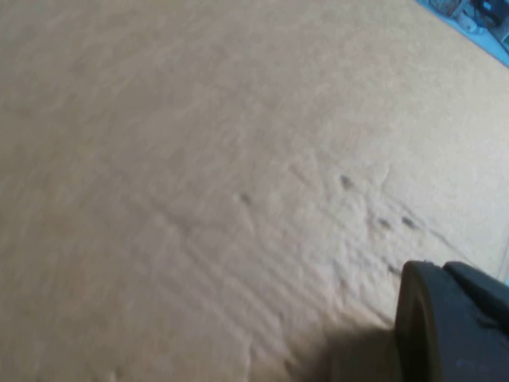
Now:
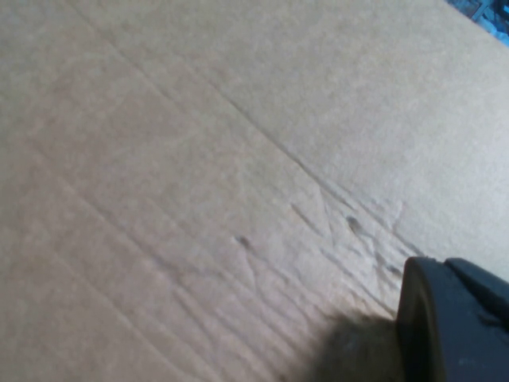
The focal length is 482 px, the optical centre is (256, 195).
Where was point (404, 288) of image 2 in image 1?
on the gripper
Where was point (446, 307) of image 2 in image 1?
on the gripper
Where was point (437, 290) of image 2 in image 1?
on the gripper
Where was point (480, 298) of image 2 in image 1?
on the gripper
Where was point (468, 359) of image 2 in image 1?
on the gripper
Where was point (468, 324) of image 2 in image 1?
on the gripper
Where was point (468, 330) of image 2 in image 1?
on the gripper
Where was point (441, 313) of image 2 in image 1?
on the gripper
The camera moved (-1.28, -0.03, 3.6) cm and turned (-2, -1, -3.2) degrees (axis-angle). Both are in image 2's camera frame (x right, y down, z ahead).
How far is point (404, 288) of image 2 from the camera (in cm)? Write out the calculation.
In image 1: it moves with the camera, so can't triangulate
Estimated depth ≈ 10.8 cm
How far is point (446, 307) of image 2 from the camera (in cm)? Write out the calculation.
In image 1: it moves with the camera, so can't triangulate
Estimated depth ≈ 9.1 cm
